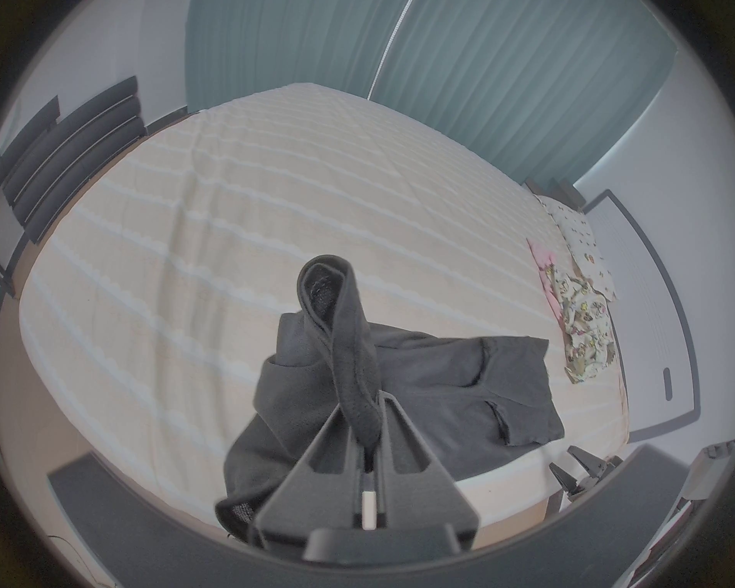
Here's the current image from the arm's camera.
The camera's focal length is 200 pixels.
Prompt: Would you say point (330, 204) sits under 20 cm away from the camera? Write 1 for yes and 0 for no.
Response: 0

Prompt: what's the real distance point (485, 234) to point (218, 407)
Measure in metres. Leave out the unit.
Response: 0.581

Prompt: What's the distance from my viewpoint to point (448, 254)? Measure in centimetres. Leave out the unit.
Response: 34.6

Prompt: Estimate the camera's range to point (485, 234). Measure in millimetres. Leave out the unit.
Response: 441

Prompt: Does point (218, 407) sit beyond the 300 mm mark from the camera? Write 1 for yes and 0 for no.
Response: 0

